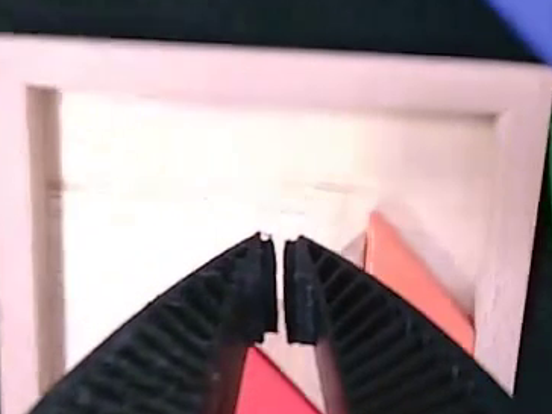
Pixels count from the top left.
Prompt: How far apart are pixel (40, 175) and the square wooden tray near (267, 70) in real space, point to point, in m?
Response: ~0.061 metres.

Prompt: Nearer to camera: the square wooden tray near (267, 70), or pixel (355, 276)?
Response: Pixel (355, 276).

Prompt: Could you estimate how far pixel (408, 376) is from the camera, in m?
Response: ~0.097 metres.

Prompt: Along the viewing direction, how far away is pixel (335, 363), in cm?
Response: ~10.1 centimetres.

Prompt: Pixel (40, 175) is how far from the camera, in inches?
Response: ~6.5 inches.

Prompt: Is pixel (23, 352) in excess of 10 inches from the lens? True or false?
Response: False.

